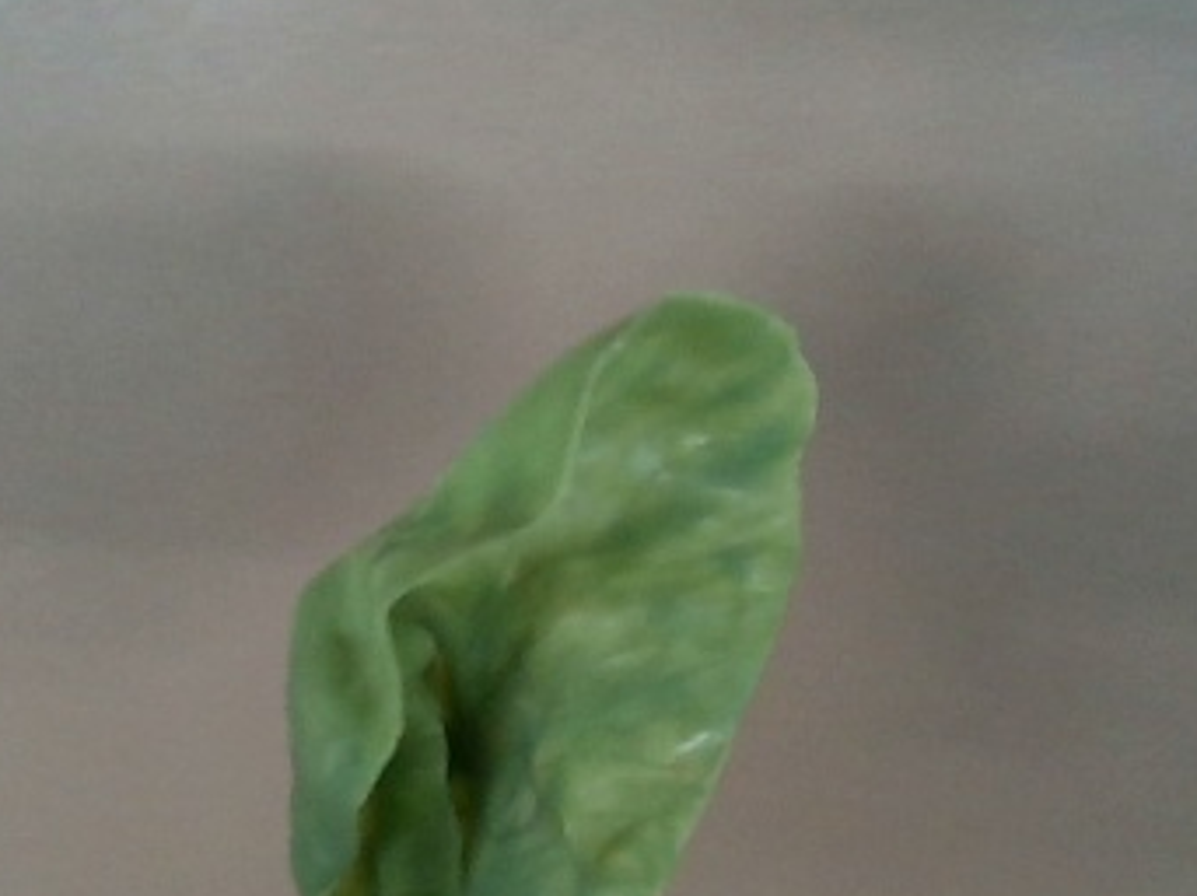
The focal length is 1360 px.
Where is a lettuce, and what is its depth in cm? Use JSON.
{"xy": [558, 642], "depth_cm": 15.8}
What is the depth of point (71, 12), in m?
0.26
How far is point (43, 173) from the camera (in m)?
0.27
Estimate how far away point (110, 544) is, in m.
0.30
